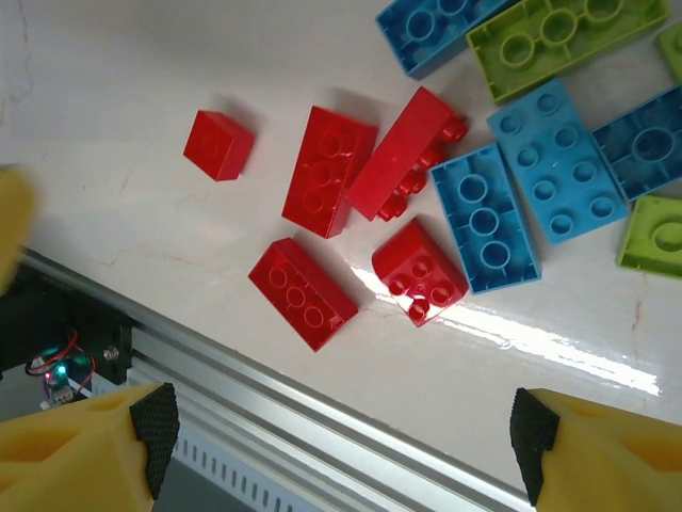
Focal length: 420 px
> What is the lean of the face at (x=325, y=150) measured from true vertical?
About 88 degrees.
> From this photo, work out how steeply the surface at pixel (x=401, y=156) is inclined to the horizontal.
About 2 degrees.
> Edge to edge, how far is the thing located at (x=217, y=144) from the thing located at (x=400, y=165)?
About 8.1 cm.
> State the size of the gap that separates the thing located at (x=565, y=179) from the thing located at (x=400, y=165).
About 1.1 cm.
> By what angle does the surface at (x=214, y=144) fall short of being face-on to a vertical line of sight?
About 2 degrees.
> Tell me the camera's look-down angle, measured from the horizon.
About 60 degrees.
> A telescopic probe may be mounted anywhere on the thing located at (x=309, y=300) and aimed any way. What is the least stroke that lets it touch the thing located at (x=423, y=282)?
About 2.9 cm.
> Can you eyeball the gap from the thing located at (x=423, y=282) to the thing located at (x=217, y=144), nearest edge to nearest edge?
About 10.0 cm.
